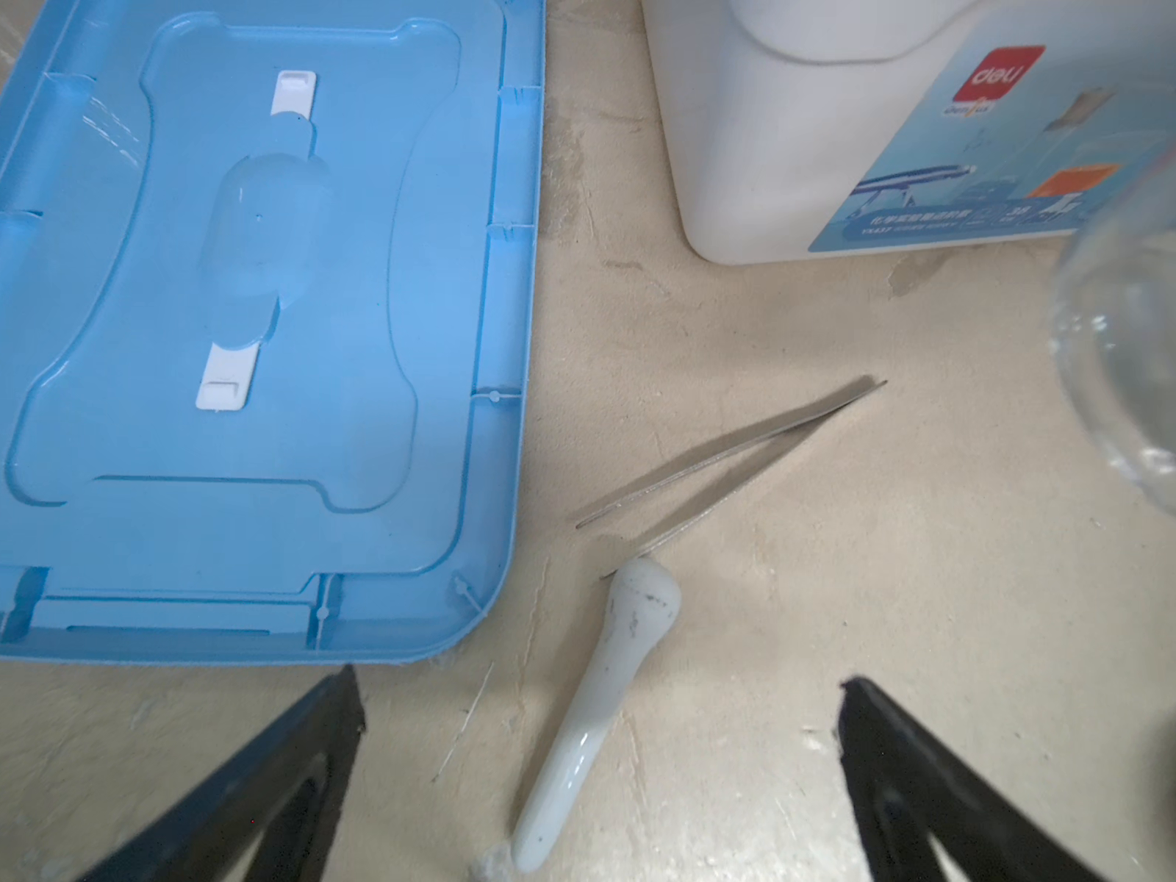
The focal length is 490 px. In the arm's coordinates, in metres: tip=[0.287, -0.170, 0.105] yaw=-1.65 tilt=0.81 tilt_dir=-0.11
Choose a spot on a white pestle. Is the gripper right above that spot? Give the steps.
White pestle: at (642, 608)
Where the gripper would land: (586, 671)
Offset right in the image ≈ 0.018 m
Offset up in the image ≈ 0.018 m
Image right, in the arm's axes = (cos(yaw), sin(yaw)) = (cos(-1.65), sin(-1.65)) = (-0.079, -0.997)
Image up, in the arm's axes = (-sin(yaw), cos(yaw)) = (0.997, -0.079)
Move = offset right × image right + offset up × image up = 0.018 × (-0.079, -0.997) + 0.018 × (0.997, -0.079) = (0.017, -0.019) m
New position = tip + move = (0.287, -0.170) + (0.017, -0.019) = (0.304, -0.189) m
Length of the move = √(0.017² + (-0.019)²) = 0.025 m
Lined up (within 0.02 m)? 0.025 ≥ 0.02, so no
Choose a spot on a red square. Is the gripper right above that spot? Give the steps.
Red square: at (1009, 62)
Where the gripper would land: (586, 671)
Offset right in the image ≈ 0.111 m
Offset up in the image ≈ 0.143 m
Image right, in the arm's axes = (cos(yaw), sin(yaw)) = (cos(-1.65), sin(-1.65)) = (-0.079, -0.997)
Image up, in the arm's axes = (-sin(yaw), cos(yaw)) = (0.997, -0.079)
Move = offset right × image right + offset up × image up = 0.111 × (-0.079, -0.997) + 0.143 × (0.997, -0.079) = (0.134, -0.122) m
New position = tip + move = (0.287, -0.170) + (0.134, -0.122) = (0.421, -0.292) m
Length of the move = √(0.134² + (-0.122)²) = 0.181 m
Lined up (within 0.02 m)? 0.181 ≥ 0.02, so no
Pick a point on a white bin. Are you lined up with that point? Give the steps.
White bin: at (867, 123)
Where the gripper would land: (586, 671)
Offset right in the image ≈ 0.082 m
Offset up in the image ≈ 0.142 m
Image right, in the arm's axes = (cos(yaw), sin(yaw)) = (cos(-1.65), sin(-1.65)) = (-0.079, -0.997)
Image up, in the arm's axes = (-sin(yaw), cos(yaw)) = (0.997, -0.079)
Move = offset right × image right + offset up × image up = 0.082 × (-0.079, -0.997) + 0.142 × (0.997, -0.079) = (0.135, -0.093) m
New position = tip + move = (0.287, -0.170) + (0.135, -0.093) = (0.422, -0.263) m
Length of the move = √(0.135² + (-0.093)²) = 0.164 m
Lined up (within 0.02 m)? 0.164 ≥ 0.02, so no
